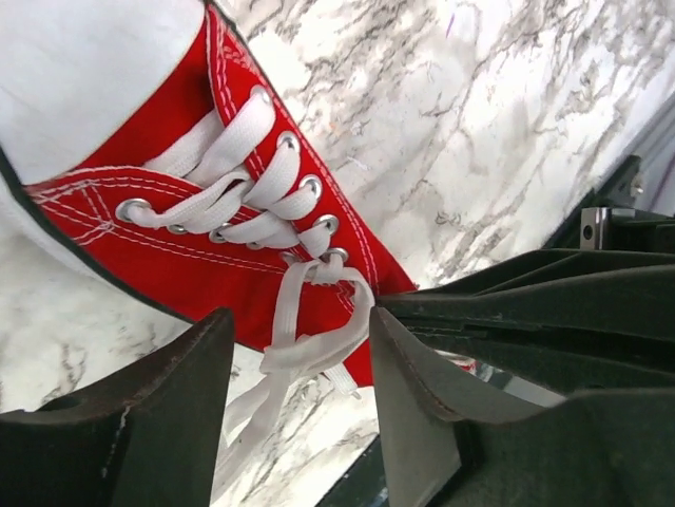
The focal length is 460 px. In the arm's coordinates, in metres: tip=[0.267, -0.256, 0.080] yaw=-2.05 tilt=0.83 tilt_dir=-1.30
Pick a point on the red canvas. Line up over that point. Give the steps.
Red canvas: at (188, 259)
Going straight down, the gripper lands at: (244, 283)
Offset right in the image ~ -0.023 m
Offset up in the image ~ 0.015 m
Image right, in the arm's axes = (cos(yaw), sin(yaw)) = (cos(-2.05), sin(-2.05)) = (-0.461, -0.887)
Image up, in the arm's axes = (-sin(yaw), cos(yaw)) = (0.887, -0.461)
Move = offset right * image right + offset up * image up = -0.023 * (-0.461, -0.887) + 0.015 * (0.887, -0.461) = (0.024, 0.013) m
New position = tip + move = (0.267, -0.256) + (0.024, 0.013) = (0.291, -0.243) m
Distance to move = sqrt(0.024**2 + 0.013**2) = 0.027 m
Already lined up (within 0.02 m)? 0.027 >= 0.02, so no
